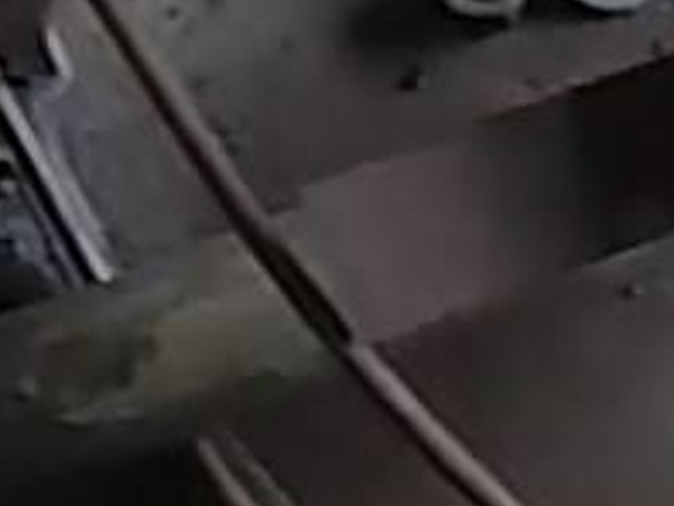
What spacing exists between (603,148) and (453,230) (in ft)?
0.084

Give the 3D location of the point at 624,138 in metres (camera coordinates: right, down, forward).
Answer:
(0.043, -0.017, 0.306)

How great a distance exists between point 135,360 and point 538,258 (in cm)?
8.3

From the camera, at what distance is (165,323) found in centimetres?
35.7

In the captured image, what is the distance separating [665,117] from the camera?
0.306 m

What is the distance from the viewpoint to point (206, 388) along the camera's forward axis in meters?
0.360

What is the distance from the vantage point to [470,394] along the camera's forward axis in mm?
399

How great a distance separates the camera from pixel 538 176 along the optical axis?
30.7 centimetres

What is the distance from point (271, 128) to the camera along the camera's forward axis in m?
0.418

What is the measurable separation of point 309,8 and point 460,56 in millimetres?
35

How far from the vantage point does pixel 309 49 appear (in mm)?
421

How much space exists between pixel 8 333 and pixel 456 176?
0.328ft

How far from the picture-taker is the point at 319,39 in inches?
16.57

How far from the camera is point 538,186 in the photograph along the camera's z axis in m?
0.307

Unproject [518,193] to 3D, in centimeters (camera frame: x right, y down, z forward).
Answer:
(2.7, -0.9, 30.7)

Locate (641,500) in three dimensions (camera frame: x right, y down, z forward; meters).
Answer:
(0.058, 0.047, 0.392)
